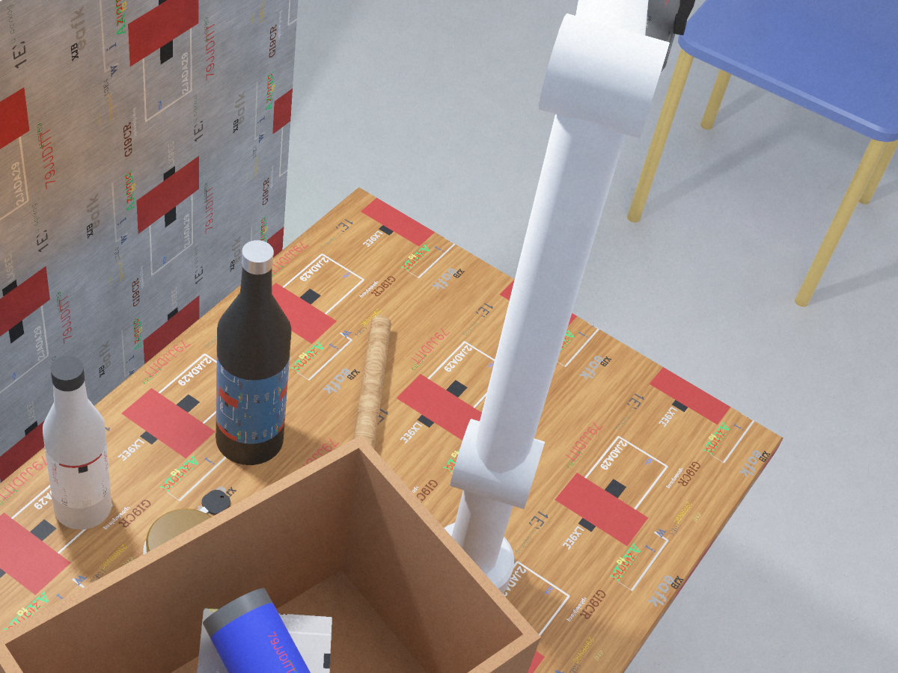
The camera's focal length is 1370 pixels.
<question>How far away does the key at (215, 502) sit from the point where this was shot in meters?</question>
<answer>1.48</answer>
<question>What is the distance between the camera and the bottle at (252, 365) in meters?</question>
<answer>1.40</answer>
<question>What's the distance from my viewpoint to pixel (284, 395) in meters?</question>
<answer>1.48</answer>
<question>Depth to pixel (467, 247), please. I need it in meters.</question>
<answer>2.72</answer>
<question>Estimate the camera's range to pixel (502, 564). I need it in meters.</question>
<answer>1.44</answer>
<question>Depth to pixel (293, 320), please. I need it in meters.</question>
<answer>1.68</answer>
<question>What's the distance from my viewpoint to pixel (560, 650) in meters?</question>
<answer>1.43</answer>
<question>Does pixel (151, 570) or pixel (700, 491) sit farther from the camera?</question>
<answer>pixel (700, 491)</answer>
